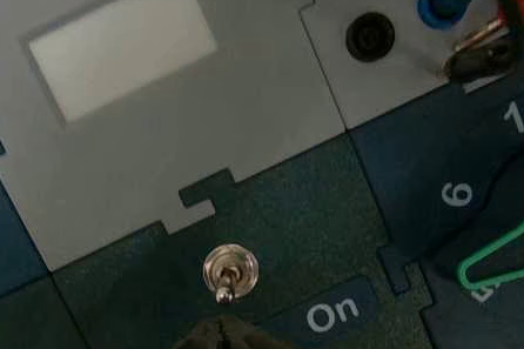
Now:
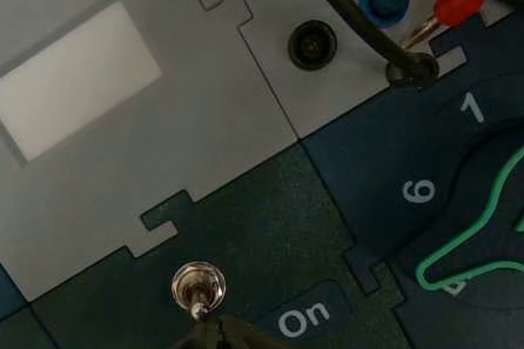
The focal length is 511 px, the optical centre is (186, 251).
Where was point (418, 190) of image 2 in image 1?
[457, 194]
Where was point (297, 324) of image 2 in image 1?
[325, 319]
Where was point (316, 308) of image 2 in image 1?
[346, 304]
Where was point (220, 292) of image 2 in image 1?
[253, 277]
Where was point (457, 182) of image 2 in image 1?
[494, 189]
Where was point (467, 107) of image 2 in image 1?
[509, 116]
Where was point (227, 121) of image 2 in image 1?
[277, 103]
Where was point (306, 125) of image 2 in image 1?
[355, 116]
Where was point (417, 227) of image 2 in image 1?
[453, 229]
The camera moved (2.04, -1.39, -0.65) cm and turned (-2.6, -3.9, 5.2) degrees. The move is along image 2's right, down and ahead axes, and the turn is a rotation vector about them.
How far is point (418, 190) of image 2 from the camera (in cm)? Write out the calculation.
Same point in image 1: (457, 194)
Lens distortion: small
Without the rotation = (457, 194) rotated by (2.6, 3.9, -5.2) degrees = (498, 140)
Disparity in x = 498 - 418 = 80 px
Pixels from centre = 498 - 186 = 312 px
Depth = (focal length · move right - pixels from centre · move ahead) / disparity = (511 · 2.04 - 312 · (-0.65)) / 80 = (1042.44 - (-202.8)) / 80 = 1245.24 / 80 = 15.6 cm
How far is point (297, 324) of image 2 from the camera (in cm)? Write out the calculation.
Same point in image 1: (325, 319)
Lens distortion: small
Without the rotation = (325, 319) rotated by (2.6, 3.9, -5.2) degrees = (367, 282)
Disparity in x = 367 - 297 = 70 px
Pixels from centre = 367 - 186 = 181 px
Depth = (focal length · move right - pixels from centre · move ahead) / disparity = (511 · 2.04 - 181 · (-0.65)) / 70 = (1042.44 - (-117.65)) / 70 = 1160.09 / 70 = 16.6 cm
